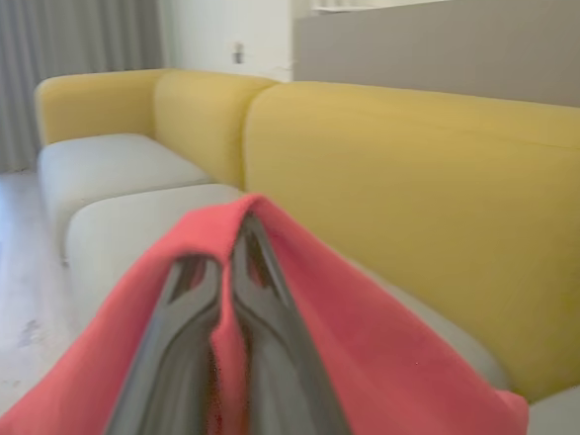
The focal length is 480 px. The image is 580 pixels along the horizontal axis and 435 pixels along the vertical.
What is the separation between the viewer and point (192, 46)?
9.326 feet

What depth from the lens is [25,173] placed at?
311.6 cm

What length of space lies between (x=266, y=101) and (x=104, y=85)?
4.589 ft

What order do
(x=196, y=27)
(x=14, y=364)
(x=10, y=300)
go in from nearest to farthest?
(x=14, y=364) → (x=10, y=300) → (x=196, y=27)

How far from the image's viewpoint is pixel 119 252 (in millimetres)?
1080

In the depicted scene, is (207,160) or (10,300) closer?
(10,300)

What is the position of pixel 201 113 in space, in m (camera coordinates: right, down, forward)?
(-0.360, -0.424, 1.917)

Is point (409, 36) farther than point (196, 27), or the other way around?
point (196, 27)

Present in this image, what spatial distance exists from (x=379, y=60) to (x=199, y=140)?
842mm

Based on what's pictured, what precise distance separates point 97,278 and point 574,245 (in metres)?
0.863

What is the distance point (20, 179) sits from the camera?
9.780 feet

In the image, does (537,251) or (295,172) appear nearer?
(537,251)

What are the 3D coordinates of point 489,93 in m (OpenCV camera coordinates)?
(0.453, -0.286, 1.156)

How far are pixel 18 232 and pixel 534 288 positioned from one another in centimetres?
213.0

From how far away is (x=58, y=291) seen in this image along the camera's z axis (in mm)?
1640

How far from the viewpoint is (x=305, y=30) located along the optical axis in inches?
69.13

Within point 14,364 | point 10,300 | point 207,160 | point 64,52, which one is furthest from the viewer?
point 64,52

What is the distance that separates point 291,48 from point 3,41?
7.369ft

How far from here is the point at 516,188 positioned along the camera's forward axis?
0.787 m

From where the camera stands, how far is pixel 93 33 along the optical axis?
125.50 inches

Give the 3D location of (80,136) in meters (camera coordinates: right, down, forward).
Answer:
(-1.145, -0.441, 2.508)

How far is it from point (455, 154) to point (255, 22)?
1.483 meters

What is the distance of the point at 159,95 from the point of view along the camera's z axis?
8.038 feet
